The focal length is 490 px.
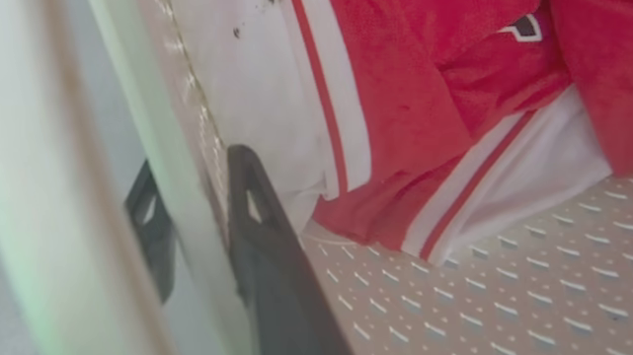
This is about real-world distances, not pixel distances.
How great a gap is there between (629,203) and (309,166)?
0.133 m

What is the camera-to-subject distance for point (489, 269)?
21.8cm

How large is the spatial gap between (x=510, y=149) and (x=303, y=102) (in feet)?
0.302

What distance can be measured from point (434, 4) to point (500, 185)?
8.6cm

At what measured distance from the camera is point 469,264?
0.221 m

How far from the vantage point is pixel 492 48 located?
0.203 meters

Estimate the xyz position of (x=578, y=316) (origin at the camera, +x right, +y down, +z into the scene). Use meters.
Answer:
(0.088, 0.047, 0.188)

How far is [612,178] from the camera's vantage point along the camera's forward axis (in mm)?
235

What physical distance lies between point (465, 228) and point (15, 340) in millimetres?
205

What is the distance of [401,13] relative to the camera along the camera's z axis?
0.177m

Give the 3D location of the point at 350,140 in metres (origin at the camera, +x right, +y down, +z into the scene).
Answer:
(0.013, -0.015, 0.195)

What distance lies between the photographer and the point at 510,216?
9.02 inches

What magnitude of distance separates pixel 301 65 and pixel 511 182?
0.107 meters

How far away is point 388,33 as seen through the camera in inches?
7.06

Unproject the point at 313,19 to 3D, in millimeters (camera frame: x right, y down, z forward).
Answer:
(-1, -59, 178)

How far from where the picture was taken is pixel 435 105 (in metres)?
0.188

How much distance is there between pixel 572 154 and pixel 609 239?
3.6cm

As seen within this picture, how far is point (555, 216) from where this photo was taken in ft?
0.750
